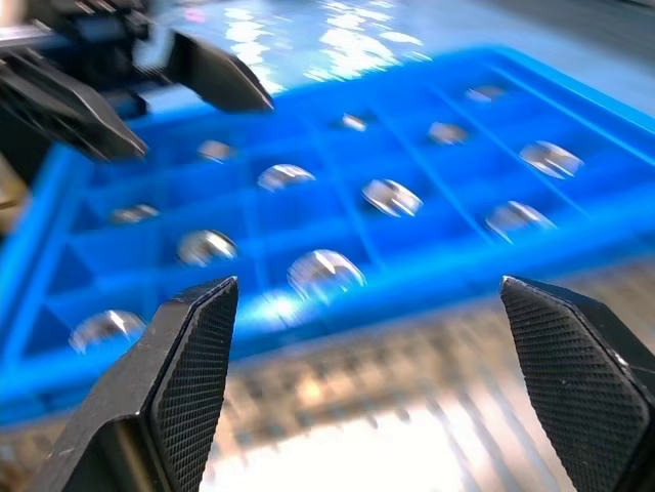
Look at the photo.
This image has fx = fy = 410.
Find the depth of the point at (x=530, y=85). Round it.

Around 29 centimeters

Checking: how far is the point at (x=217, y=373) from my camera right now? Round it.

Around 8 centimeters

Give me the range from the camera to the point at (x=181, y=237). Round it.

Around 22 centimeters

